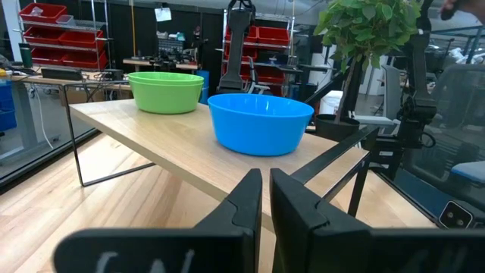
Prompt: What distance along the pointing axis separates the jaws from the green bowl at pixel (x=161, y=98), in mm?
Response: 266 mm from the fingertips.

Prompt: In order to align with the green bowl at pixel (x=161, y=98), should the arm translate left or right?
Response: Should be left.

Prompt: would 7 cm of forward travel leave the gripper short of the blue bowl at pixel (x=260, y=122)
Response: Yes

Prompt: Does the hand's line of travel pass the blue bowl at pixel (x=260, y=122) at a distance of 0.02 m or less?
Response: Yes

